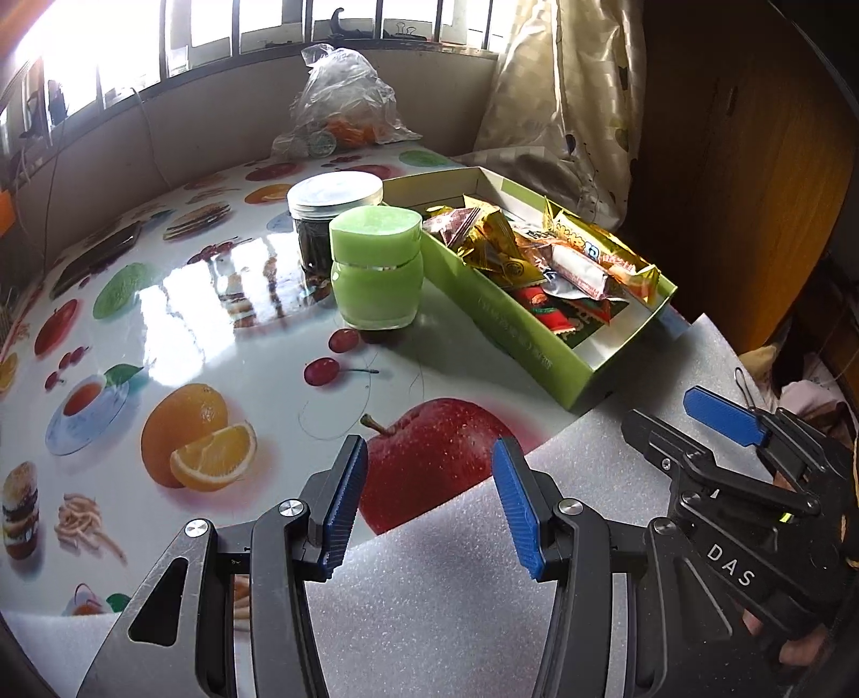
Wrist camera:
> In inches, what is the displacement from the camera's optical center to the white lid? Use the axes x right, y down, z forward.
(-2.8, -4.3, 7.7)
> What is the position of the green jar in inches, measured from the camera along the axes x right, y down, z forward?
(-1.0, -1.8, 6.4)
